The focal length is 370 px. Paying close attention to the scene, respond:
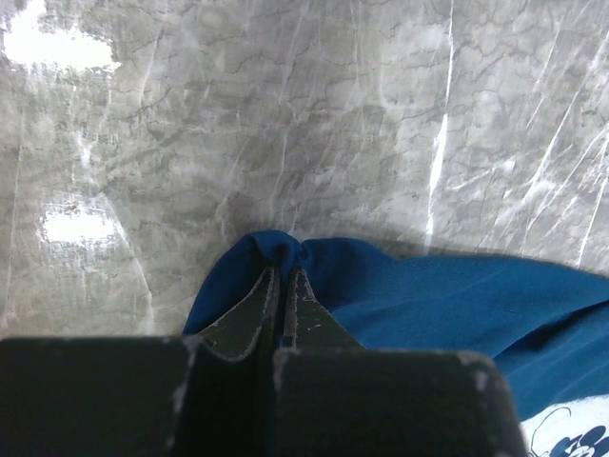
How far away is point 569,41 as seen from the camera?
151 mm

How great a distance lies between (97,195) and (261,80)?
0.065 meters

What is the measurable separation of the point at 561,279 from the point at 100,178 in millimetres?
241

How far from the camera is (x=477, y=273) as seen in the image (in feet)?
0.627

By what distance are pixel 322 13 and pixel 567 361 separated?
0.870ft

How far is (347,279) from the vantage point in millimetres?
168

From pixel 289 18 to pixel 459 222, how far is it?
0.115 metres

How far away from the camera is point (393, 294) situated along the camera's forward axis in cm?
17.9

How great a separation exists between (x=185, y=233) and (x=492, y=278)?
15.8 cm

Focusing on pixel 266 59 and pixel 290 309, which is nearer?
pixel 290 309

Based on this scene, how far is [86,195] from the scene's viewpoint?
11.9 cm

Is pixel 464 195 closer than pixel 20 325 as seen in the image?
No

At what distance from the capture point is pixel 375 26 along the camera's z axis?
125mm

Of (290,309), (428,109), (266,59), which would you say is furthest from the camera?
(428,109)

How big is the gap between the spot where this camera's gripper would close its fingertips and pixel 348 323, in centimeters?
5.1

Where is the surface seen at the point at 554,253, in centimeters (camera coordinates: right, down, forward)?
(14.0, 1.3, 20.6)

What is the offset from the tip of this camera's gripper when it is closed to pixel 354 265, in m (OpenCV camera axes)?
(0.028, -0.003, 0.015)

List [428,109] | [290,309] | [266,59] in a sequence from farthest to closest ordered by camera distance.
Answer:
[428,109] > [266,59] > [290,309]

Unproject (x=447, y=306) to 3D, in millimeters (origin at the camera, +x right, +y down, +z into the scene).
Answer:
(77, 40, 197)

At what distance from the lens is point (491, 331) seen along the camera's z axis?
0.700 feet

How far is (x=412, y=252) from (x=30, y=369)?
15.9cm

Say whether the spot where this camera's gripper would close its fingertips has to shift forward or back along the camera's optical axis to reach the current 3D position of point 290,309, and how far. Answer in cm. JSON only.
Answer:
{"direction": "back", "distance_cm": 5.1}

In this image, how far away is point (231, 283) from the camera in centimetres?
15.0

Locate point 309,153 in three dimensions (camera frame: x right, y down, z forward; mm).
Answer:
(2, -28, 137)

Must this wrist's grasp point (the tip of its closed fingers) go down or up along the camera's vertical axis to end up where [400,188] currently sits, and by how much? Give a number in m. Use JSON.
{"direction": "up", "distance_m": 0.036}

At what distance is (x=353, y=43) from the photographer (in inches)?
4.93

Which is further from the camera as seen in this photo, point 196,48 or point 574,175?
point 574,175
